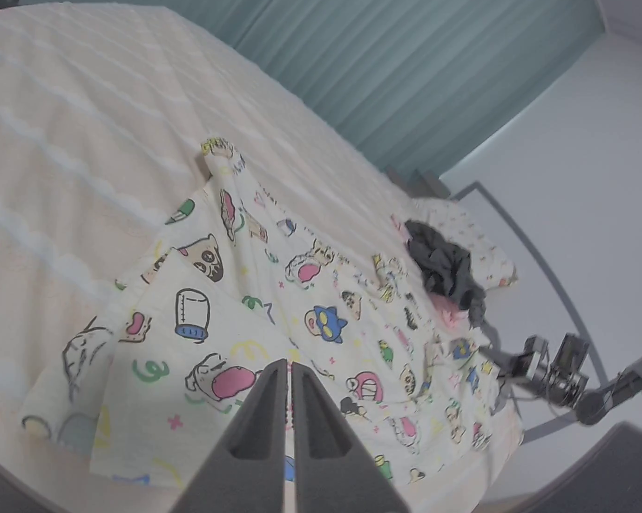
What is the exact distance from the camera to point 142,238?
161 mm

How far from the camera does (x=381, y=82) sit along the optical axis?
1.260 m

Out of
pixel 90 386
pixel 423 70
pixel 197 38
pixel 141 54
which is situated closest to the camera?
pixel 90 386

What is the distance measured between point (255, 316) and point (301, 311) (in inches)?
3.17

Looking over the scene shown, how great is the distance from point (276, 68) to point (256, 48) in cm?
16.6

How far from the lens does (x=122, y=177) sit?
168 mm

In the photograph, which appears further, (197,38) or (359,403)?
(197,38)

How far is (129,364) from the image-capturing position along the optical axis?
0.100 m

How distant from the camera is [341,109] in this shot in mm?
1374

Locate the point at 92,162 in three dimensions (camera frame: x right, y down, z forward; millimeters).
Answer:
(-204, -83, 149)

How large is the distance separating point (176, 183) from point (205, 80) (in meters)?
0.376

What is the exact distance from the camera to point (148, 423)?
0.294ft

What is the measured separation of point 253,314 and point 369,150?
67.06 inches

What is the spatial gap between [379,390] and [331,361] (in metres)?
0.074

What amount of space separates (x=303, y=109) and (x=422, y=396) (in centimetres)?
107.6

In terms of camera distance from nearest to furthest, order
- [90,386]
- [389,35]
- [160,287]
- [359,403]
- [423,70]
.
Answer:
[90,386] → [160,287] → [359,403] → [389,35] → [423,70]

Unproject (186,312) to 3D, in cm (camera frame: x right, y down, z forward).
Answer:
(-8.3, 3.7, 13.6)

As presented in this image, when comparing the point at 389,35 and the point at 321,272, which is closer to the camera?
the point at 321,272

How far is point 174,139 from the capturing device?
0.244m

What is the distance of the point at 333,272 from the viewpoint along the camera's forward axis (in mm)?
345

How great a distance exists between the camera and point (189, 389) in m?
0.116

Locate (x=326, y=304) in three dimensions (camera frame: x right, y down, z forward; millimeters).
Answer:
(7, 56, 281)

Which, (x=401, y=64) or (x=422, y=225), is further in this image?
(x=401, y=64)
